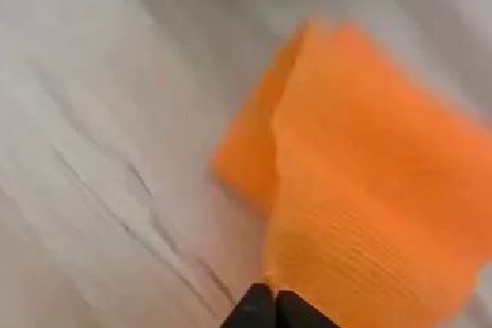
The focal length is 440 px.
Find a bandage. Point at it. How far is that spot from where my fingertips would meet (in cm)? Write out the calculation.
Where the fingertips would meet: at (276, 304), depth ~ 10.9 cm
Bandage: at (381, 241), depth ~ 16.1 cm
Ahead = object depth - fingertip depth = 16.1 - 10.9 = 5.2 cm
Right of the fingertips ~ 4.4 cm
Down from the fingertips ~ -1.4 cm
Total distance = sqrt(ahead**2 + right**2 + down**2) = sqrt(5.2**2 + 4.4**2 + (-1.4)**2) = 7.0 cm
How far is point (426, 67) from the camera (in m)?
0.20
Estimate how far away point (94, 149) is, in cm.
17.4
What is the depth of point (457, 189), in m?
0.17
